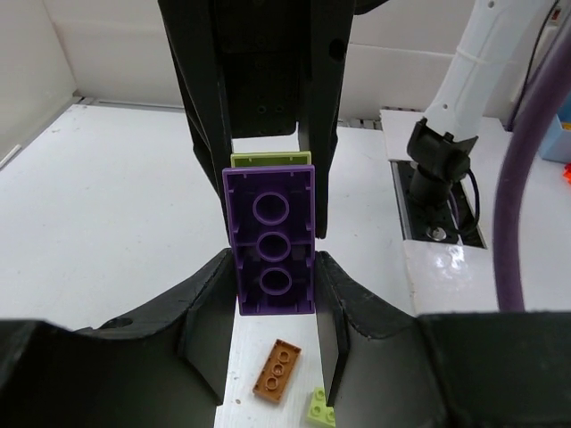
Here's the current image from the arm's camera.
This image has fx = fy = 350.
**the orange brick @ (272, 381) how wide**
3.0 cm

**Set the gripper width for the purple lego @ (270, 200): how wide is it?**
3.2 cm

**How much does the orange brick @ (272, 381) measure along its longest side?**
6.3 cm

**Which is farther from the spot the photo was taken from, the orange brick @ (272, 381) or the yellow-green lego @ (272, 158)?**
the orange brick

